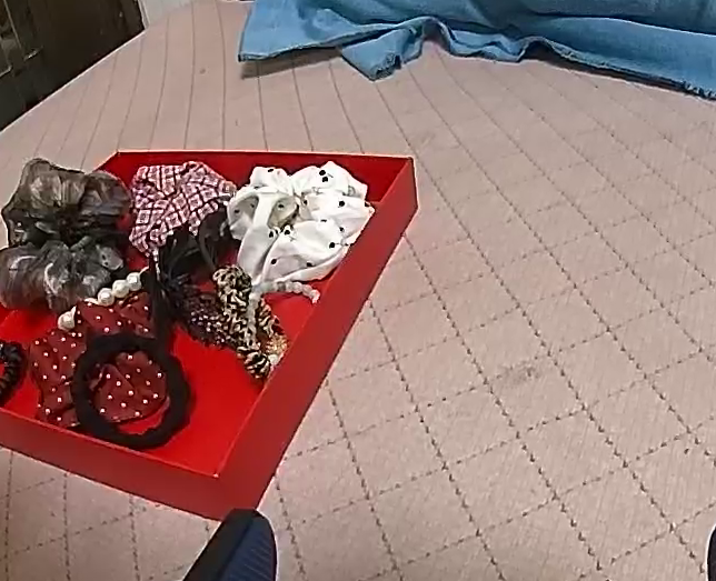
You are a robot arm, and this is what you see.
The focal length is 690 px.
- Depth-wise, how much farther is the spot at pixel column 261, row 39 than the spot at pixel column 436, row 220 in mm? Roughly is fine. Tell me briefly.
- Estimated 250 millimetres.
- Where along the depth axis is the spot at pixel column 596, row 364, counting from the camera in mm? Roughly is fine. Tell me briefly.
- Roughly 295 millimetres.
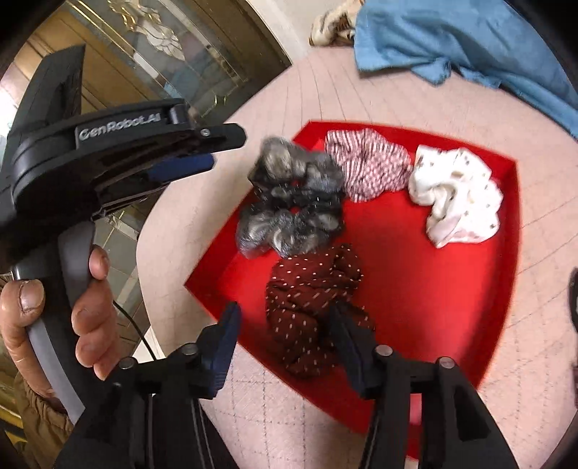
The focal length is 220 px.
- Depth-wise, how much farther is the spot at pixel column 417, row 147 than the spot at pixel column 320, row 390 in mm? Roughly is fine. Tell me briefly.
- Estimated 55 millimetres.
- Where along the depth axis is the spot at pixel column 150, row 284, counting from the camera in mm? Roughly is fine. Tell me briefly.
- Roughly 328 millimetres.
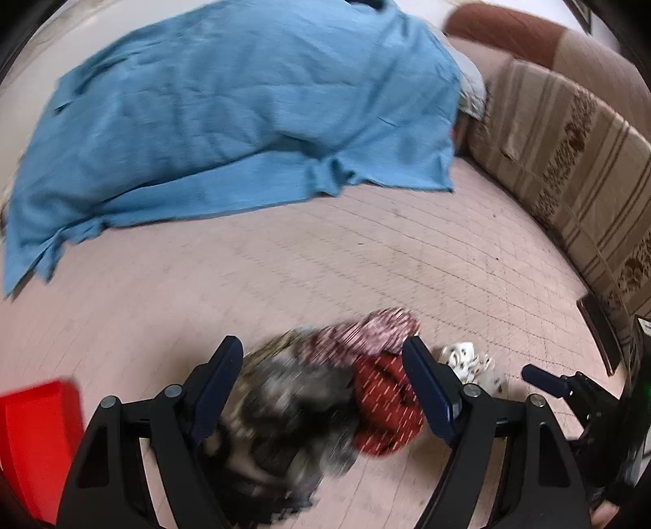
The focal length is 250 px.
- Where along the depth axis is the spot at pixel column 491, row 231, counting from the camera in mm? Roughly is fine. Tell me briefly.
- Roughly 344 millimetres.
